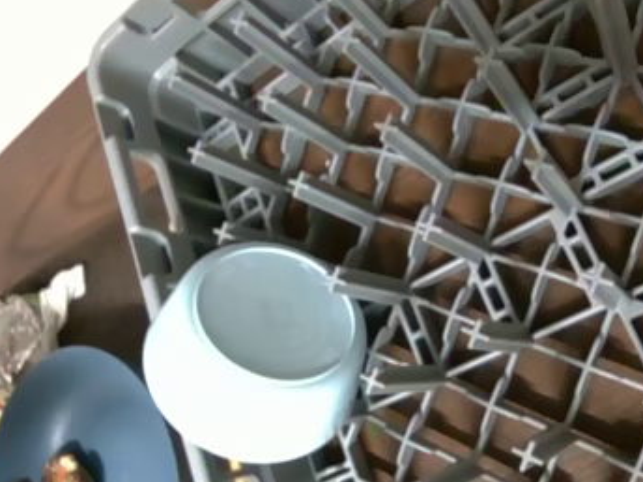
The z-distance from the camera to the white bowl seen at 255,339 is 29 centimeters.
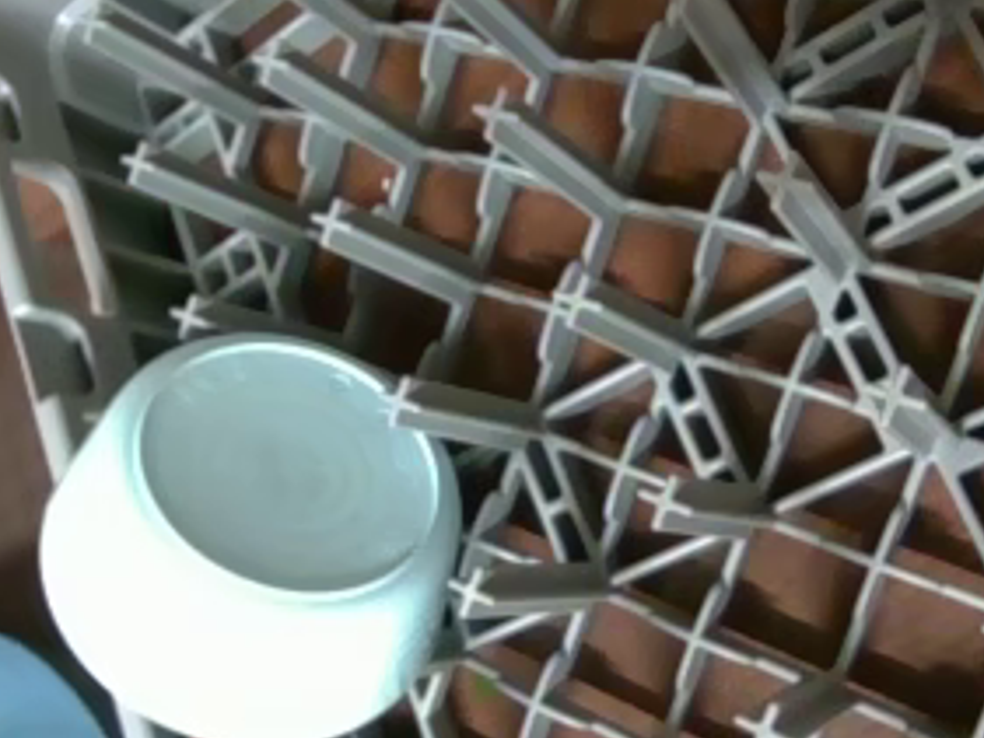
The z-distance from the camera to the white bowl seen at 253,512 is 29 centimeters.
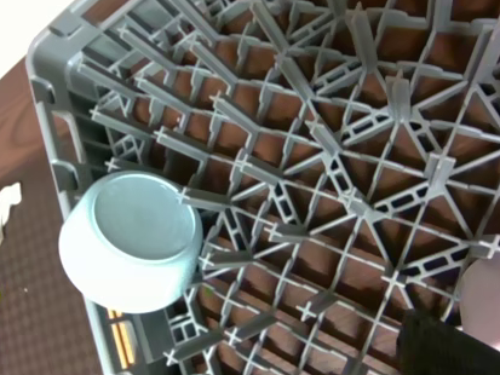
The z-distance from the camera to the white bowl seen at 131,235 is 29 centimeters.
